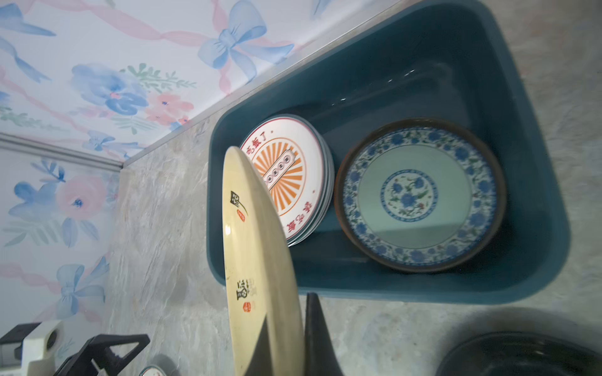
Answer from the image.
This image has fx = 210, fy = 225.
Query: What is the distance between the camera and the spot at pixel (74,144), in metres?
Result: 0.655 metres.
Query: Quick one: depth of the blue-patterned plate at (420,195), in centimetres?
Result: 22.4 centimetres.
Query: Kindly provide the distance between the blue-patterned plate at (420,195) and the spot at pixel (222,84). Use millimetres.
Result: 434 millimetres.
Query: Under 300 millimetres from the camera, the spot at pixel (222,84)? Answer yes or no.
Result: No.
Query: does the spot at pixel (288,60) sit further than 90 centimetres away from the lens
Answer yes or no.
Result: No.
